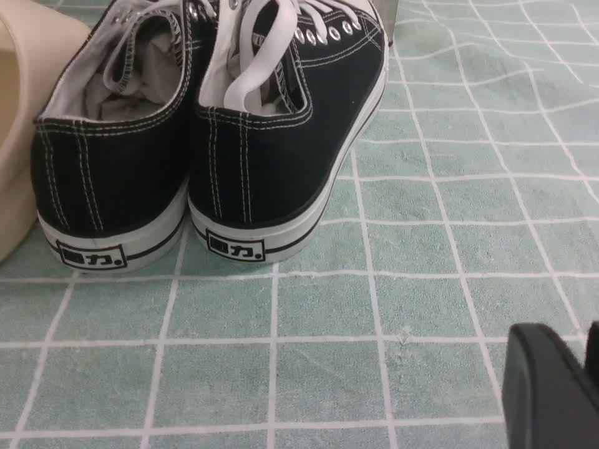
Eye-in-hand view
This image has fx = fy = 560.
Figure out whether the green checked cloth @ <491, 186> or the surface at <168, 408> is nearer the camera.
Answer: The surface at <168, 408>
